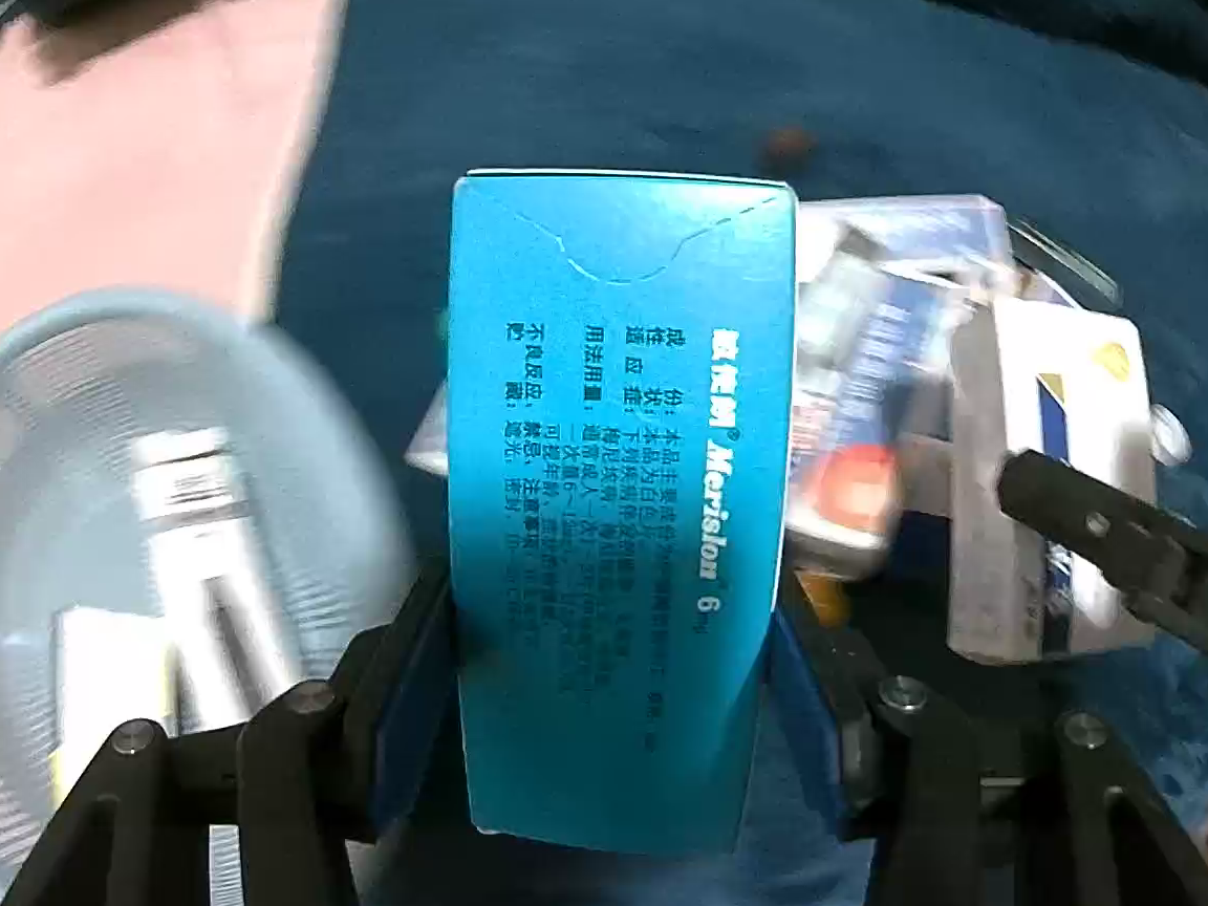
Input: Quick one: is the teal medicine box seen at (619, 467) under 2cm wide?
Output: no
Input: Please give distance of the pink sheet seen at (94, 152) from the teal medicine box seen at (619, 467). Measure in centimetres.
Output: 44.8cm
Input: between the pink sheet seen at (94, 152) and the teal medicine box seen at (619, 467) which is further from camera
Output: the pink sheet
